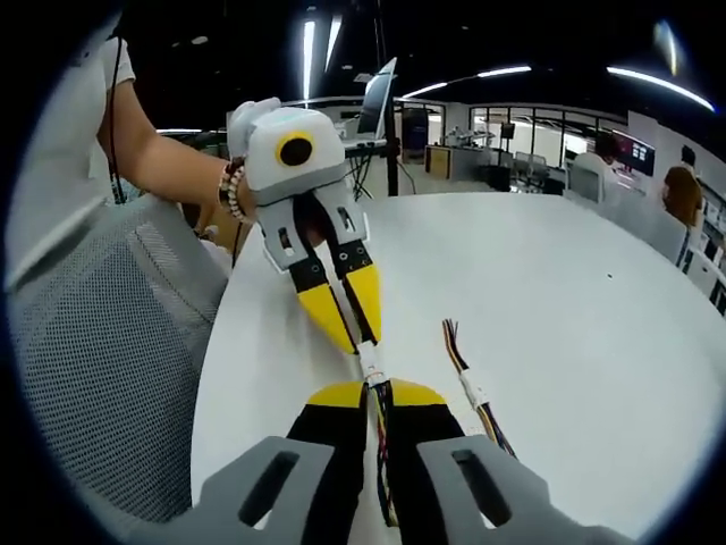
Operator: Range to the spot at (301, 343)? I need it in m.
Robot: 0.209
Operator: In this picture, how far from the camera is the spot at (407, 124)? I need it in m.
Robot: 5.144
Operator: The spot at (342, 224) is it farther from camera than the spot at (416, 249)?
Robot: No.
Operator: distance from camera to the spot at (469, 105)? I need it in m.
Robot: 5.190
Operator: Give the depth of the spot at (302, 318) relative to the camera. I need it in m.
Robot: 0.239
Operator: Tell me the distance from the viewpoint to the spot at (199, 442). I need it in m.
Robot: 0.114
